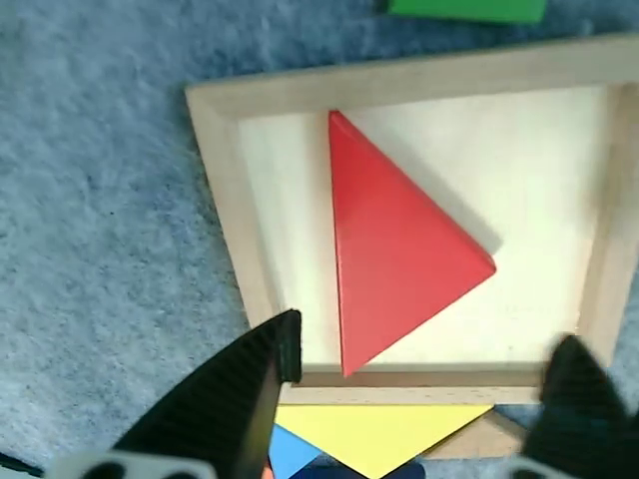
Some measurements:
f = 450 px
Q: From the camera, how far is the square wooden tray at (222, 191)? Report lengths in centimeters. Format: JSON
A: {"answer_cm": 13.3}
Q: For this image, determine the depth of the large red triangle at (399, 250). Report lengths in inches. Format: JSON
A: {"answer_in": 5.4}
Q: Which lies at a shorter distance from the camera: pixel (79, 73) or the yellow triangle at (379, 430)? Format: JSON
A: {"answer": "pixel (79, 73)"}
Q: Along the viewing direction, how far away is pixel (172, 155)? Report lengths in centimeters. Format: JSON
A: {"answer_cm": 13.8}
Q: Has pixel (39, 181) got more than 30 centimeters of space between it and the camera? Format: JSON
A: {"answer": false}
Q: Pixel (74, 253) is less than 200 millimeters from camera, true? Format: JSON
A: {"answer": true}
